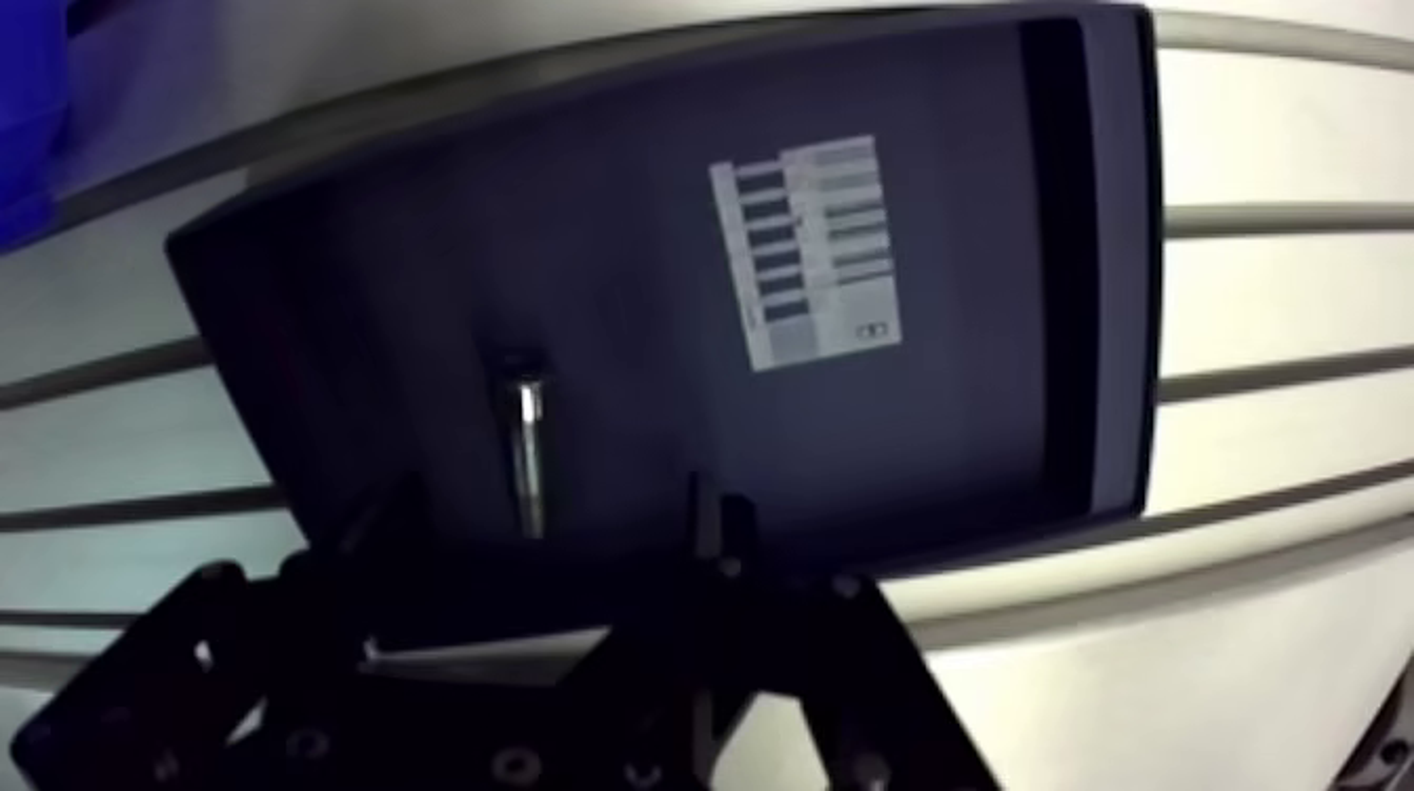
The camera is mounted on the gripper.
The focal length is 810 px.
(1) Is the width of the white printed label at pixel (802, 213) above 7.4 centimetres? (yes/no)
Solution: no
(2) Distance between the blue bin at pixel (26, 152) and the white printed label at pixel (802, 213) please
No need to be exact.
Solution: ~19 centimetres
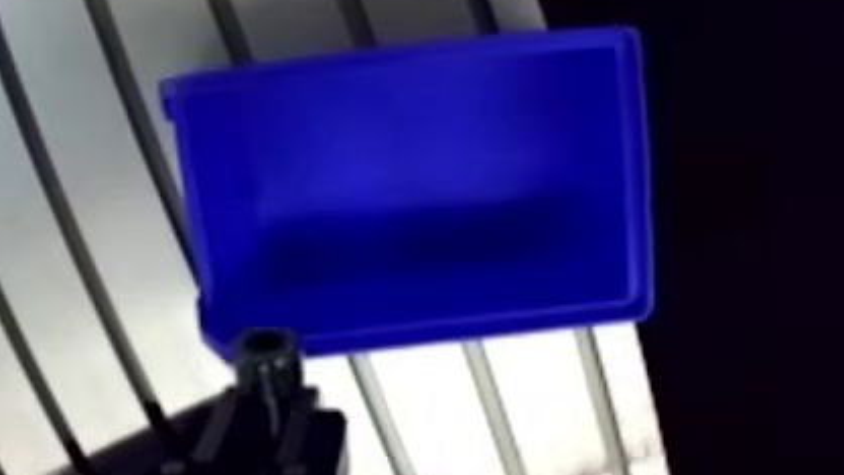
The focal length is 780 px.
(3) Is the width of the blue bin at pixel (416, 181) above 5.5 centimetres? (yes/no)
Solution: yes
